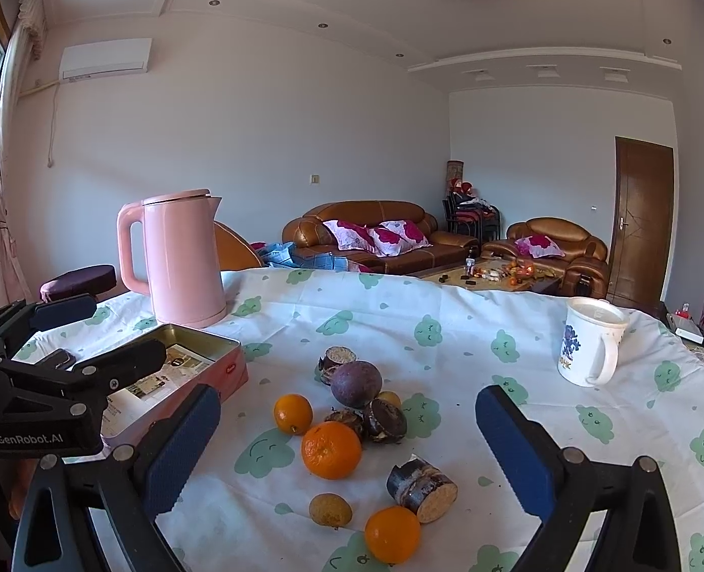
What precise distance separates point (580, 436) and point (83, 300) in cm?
45.8

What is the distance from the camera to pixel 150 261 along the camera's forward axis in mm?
445

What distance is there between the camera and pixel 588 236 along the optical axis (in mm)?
2872

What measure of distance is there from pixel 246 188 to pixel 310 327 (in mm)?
2457

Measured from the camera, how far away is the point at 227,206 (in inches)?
98.51

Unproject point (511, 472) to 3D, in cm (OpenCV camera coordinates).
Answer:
(4.9, 5.6, 7.2)

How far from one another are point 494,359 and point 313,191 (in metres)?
2.92

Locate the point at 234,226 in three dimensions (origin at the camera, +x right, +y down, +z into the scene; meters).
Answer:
(-1.040, -0.533, 2.581)

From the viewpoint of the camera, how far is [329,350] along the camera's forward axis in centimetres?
35.0

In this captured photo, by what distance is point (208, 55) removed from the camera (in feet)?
6.45

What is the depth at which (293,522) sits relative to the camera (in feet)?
0.55

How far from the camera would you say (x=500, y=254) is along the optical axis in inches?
125.56

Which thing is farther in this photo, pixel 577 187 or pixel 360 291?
pixel 577 187

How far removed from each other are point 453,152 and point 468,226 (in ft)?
4.62

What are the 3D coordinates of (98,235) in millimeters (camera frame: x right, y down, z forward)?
(-1966, -415, 1793)

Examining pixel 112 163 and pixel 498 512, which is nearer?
pixel 498 512

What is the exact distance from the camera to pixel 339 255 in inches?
92.76

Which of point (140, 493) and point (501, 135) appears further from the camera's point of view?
point (501, 135)

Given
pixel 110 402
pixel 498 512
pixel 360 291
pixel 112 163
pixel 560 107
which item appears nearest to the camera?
pixel 498 512

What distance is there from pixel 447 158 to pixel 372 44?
2.17 m

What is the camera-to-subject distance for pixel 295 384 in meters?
0.34

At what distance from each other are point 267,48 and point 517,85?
3.41 meters

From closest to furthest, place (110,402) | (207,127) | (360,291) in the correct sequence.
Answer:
1. (110,402)
2. (360,291)
3. (207,127)
